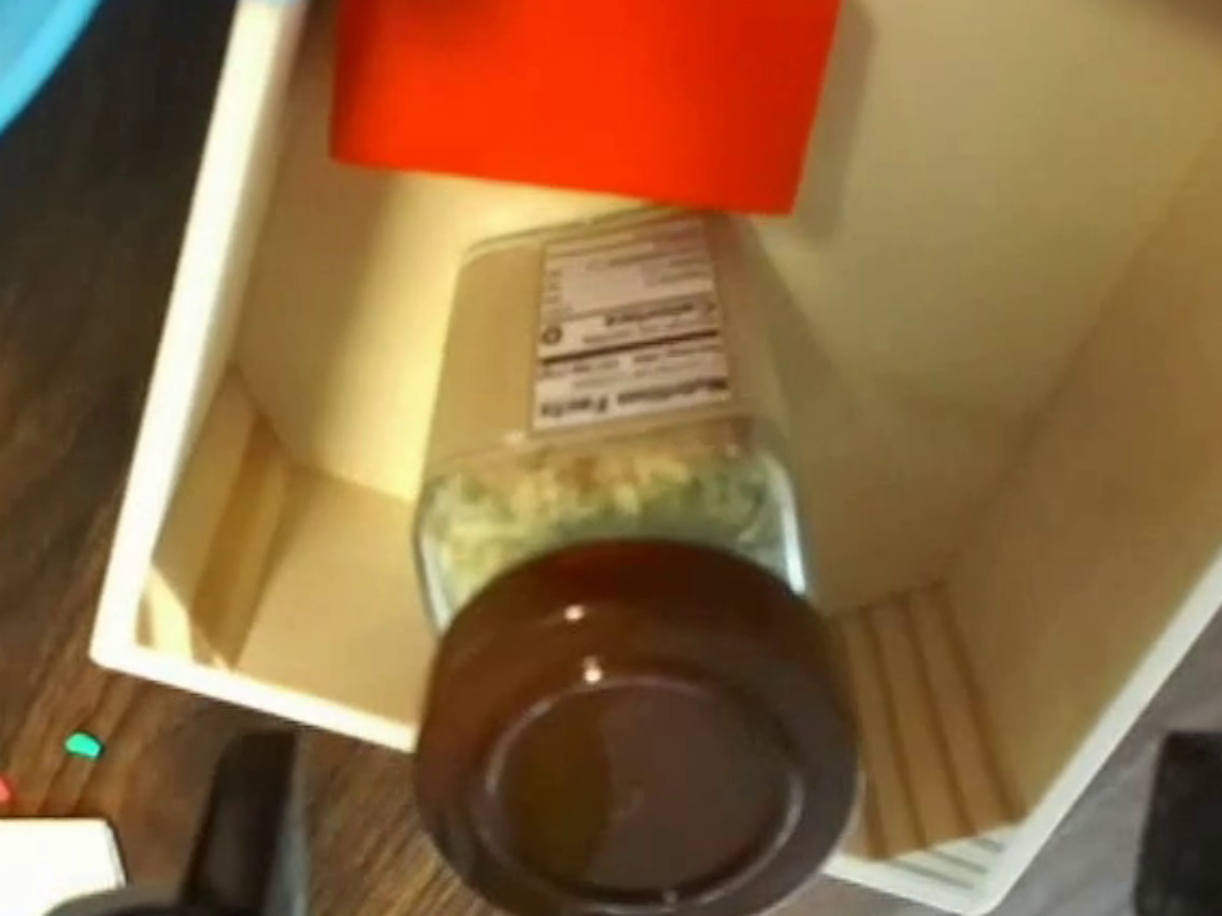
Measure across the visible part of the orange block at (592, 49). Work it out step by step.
Actual span ≈ 6.0 cm
Opposite edges: (337, 18), (825, 79)
Apparent span = √((825 − 337)² + (79 − 18)²) = 492 px
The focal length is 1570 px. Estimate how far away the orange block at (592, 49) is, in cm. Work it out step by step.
Distance = focal length × actual span ÷ apparent span = 1570 × 6.0 ÷ 492 = 19.1 cm
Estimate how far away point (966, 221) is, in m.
0.226
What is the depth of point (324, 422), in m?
0.253
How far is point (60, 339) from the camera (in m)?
0.252
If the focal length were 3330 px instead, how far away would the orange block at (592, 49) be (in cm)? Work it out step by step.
Distance = focal length × actual span ÷ apparent span = 3330 × 6.0 ÷ 492 = 40.6 cm
